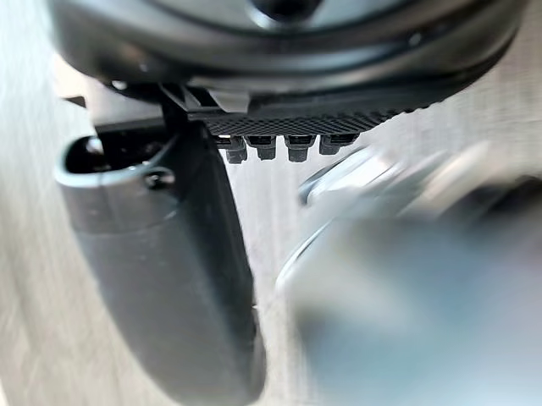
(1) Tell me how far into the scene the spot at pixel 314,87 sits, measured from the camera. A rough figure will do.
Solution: Around 2 in.
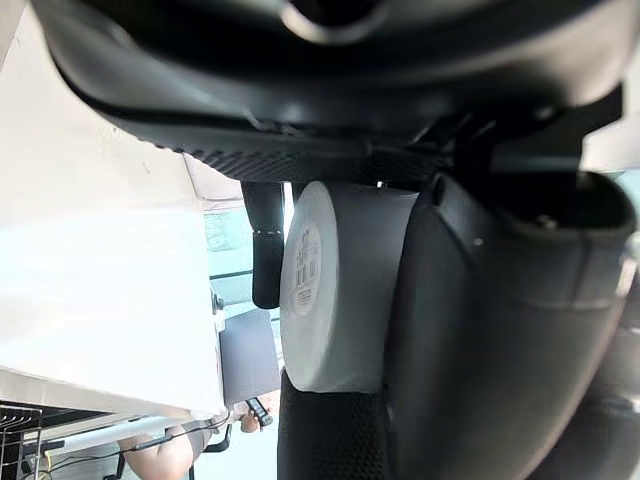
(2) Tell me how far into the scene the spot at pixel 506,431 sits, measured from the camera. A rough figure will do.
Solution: Around 2 in.
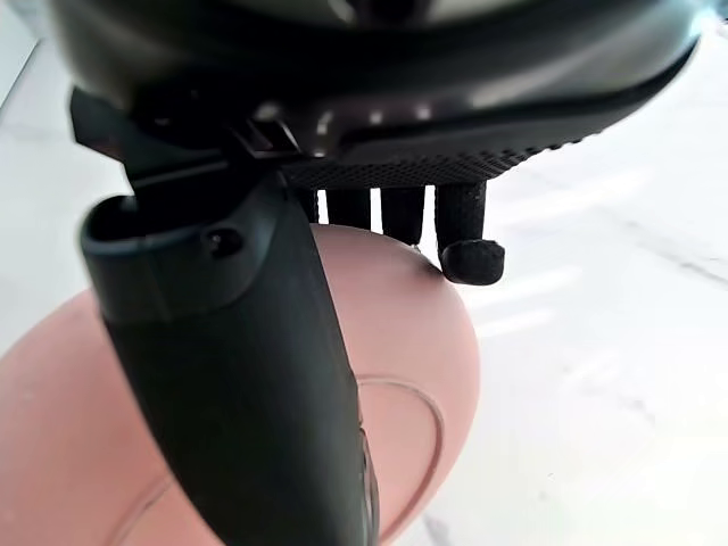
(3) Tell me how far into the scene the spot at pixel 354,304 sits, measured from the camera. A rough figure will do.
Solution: Around 4 in.
